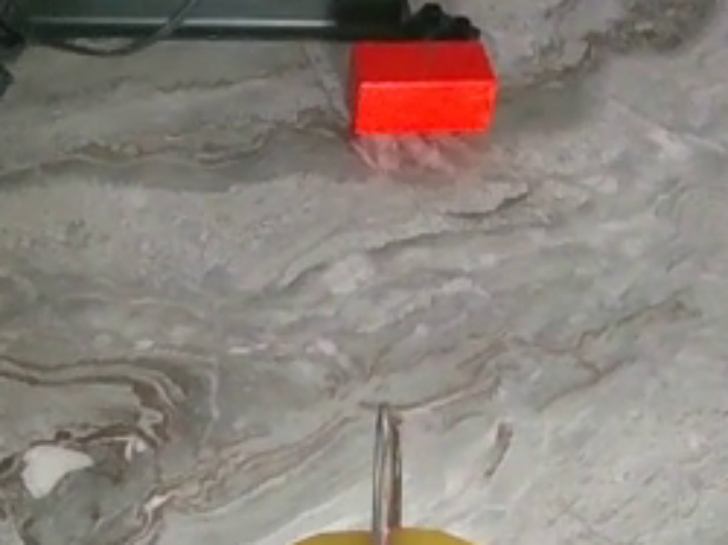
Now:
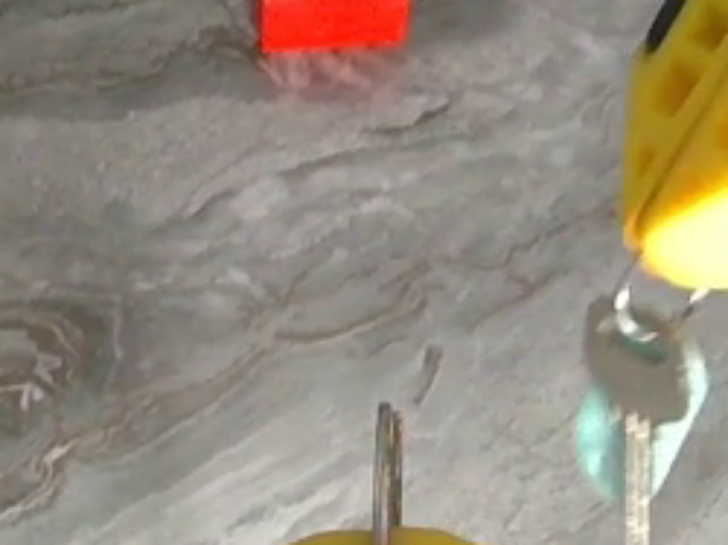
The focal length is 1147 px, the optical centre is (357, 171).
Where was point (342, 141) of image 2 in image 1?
[426, 223]
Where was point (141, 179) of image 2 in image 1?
[240, 249]
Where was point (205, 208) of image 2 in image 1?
[298, 280]
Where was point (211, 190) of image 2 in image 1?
[304, 264]
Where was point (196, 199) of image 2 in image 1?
[290, 271]
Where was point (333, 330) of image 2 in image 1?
[412, 403]
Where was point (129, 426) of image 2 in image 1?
[222, 482]
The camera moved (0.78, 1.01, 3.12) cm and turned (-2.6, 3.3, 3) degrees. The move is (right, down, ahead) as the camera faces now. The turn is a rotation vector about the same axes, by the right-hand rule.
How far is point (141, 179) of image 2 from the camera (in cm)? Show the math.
In image 1: (240, 249)
Lens distortion: small
Corrected for the turn = (240, 249) rotated by (2.6, -3.3, -3) degrees = (176, 205)
Shift in x = 176 - 141 = 35 px
Pixels from centre = 176 - 357 = -181 px
Depth = (focal length × move right - pixels from centre × move ahead) / shift = (1147 × 0.78 - (-181) × 3.12) / 35 = (894.66 - (-564.72)) / 35 = 1459.38 / 35 = 41.7 cm
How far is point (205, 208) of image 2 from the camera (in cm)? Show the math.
In image 1: (298, 280)
Lens distortion: small
Corrected for the turn = (298, 280) rotated by (2.6, -3.3, -3) degrees = (236, 233)
Shift in x = 236 - 205 = 31 px
Pixels from centre = 236 - 357 = -121 px
Depth = (focal length × move right - pixels from centre × move ahead) / shift = (1147 × 0.78 - (-121) × 3.12) / 31 = (894.66 - (-377.52)) / 31 = 1272.18 / 31 = 41.0 cm
